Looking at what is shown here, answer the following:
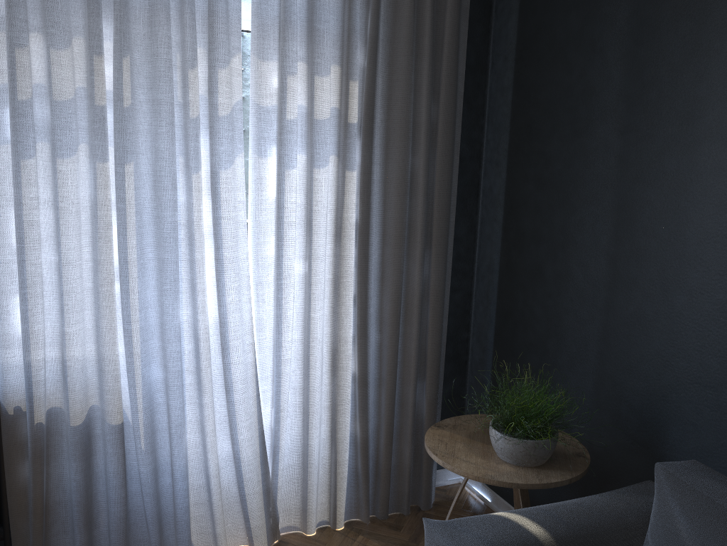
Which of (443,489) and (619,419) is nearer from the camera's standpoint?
(619,419)

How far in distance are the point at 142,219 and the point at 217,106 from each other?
0.49m

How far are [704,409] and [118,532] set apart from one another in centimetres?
213

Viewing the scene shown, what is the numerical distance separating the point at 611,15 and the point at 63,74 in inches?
75.5

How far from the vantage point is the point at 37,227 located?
213 centimetres

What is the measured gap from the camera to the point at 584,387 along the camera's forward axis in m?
2.47

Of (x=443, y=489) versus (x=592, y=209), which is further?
(x=443, y=489)

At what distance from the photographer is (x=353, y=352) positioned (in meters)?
2.74

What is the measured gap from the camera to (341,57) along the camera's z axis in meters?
2.49

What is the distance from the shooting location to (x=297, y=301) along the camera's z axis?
260cm

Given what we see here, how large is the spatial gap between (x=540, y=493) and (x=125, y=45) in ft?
7.89

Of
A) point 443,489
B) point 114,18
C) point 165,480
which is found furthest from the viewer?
point 443,489

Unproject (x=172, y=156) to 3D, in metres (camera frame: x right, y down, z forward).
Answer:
(-0.68, -0.45, 2.25)

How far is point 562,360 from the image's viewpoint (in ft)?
8.45

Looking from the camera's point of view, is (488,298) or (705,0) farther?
(488,298)

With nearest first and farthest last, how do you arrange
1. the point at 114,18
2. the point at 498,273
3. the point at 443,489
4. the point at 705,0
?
the point at 705,0 → the point at 114,18 → the point at 498,273 → the point at 443,489

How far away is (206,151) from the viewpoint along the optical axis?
2349 millimetres

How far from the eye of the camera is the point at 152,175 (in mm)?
2278

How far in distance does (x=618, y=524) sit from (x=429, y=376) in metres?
1.13

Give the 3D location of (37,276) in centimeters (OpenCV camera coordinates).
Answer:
(-112, -2, 215)

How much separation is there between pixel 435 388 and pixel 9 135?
1966mm

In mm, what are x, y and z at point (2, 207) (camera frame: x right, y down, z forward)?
(-1206, -253, 2103)

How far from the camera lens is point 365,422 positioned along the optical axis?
2.77 metres
